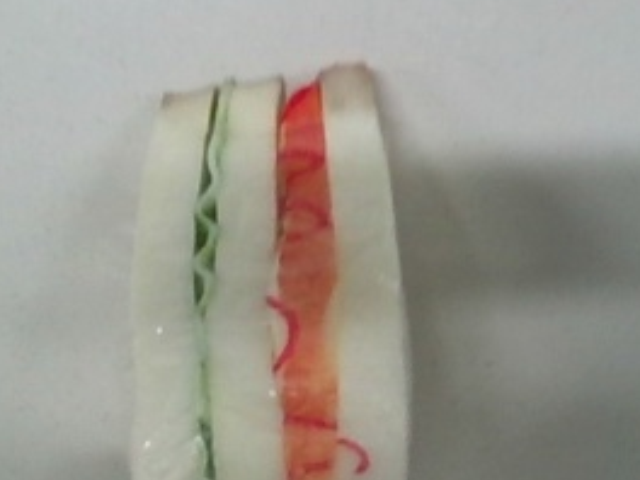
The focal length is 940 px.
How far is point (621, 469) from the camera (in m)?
0.227
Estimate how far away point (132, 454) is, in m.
0.157
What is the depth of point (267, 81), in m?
0.202
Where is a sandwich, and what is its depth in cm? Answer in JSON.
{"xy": [272, 396], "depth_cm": 15.8}
